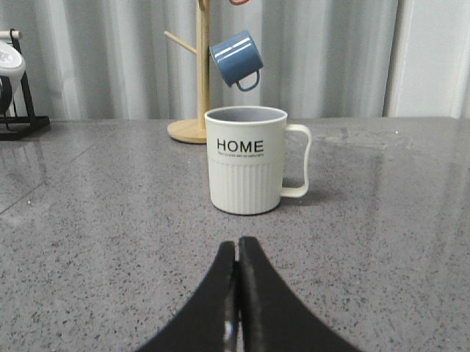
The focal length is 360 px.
Measured from the fingertips, the mug handle at 291,192 is 27.7 cm away.
The off-center distance of the cup at 245,135 from the gripper centerline is 0.7 cm to the right.
Along where the gripper points, the separation between its tips and the cup at 245,135 is 22.5 cm.
